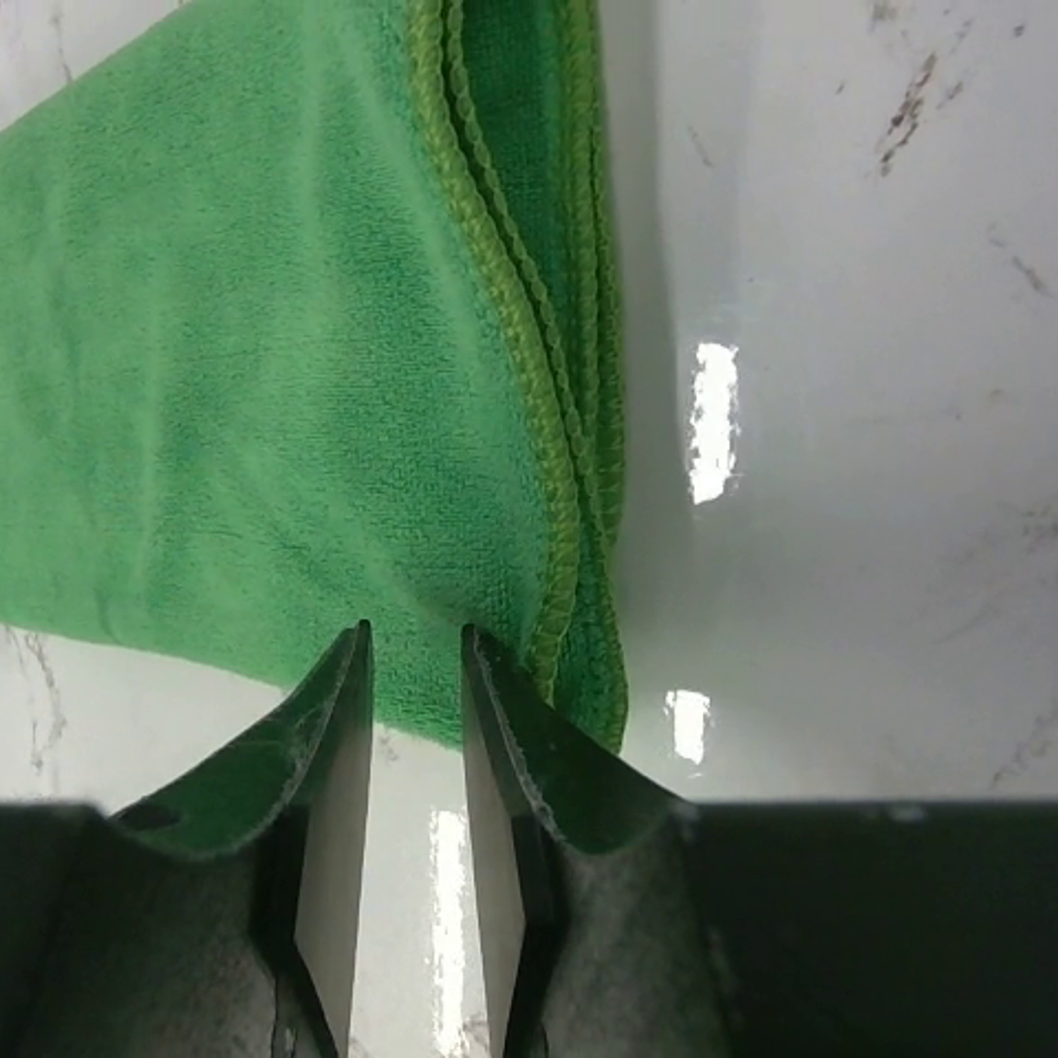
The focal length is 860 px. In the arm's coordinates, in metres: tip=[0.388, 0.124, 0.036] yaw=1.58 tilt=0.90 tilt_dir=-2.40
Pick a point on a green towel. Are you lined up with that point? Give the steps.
Green towel: at (225, 369)
Going straight down, the gripper lands at: (448, 636)
Offset right in the picture ≈ -0.059 m
Offset up in the picture ≈ 0.047 m
Picture right, in the arm's axes = (cos(yaw), sin(yaw)) = (cos(1.58), sin(1.58)) = (-0.009, 1.000)
Picture up, in the arm's axes = (-sin(yaw), cos(yaw)) = (-1.000, -0.009)
Move = offset right · picture right + offset up · picture up = -0.059 · (-0.009, 1.000) + 0.047 · (-1.000, -0.009) = (-0.046, -0.059) m
Target = tip + move = (0.388, 0.124) + (-0.046, -0.059) = (0.342, 0.065) m
Distance to move = √((-0.046)² + (-0.059)²) = 0.075 m
Lined up (within 0.02 m)? 0.075 ≥ 0.02, so no
